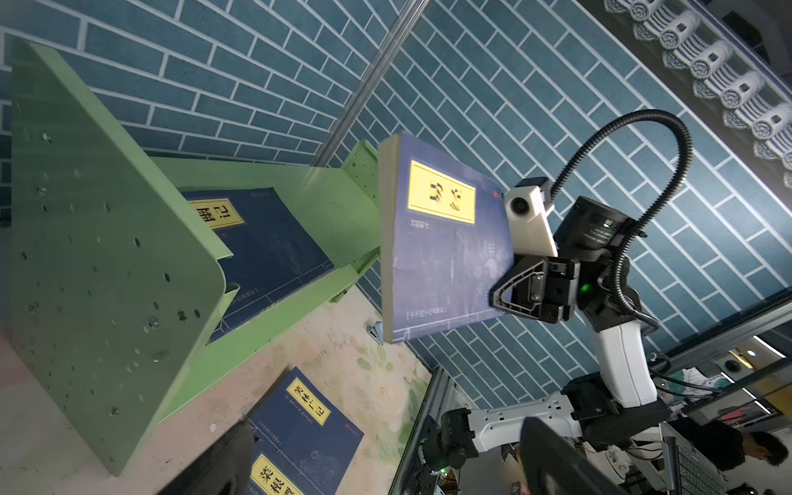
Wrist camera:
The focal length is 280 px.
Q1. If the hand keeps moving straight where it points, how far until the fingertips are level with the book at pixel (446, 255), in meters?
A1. 0.150 meters

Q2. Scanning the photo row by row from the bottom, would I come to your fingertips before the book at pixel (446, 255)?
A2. Yes

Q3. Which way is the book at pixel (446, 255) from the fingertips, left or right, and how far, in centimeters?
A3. Right by 5.4 centimeters

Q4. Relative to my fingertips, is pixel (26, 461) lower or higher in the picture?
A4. Lower

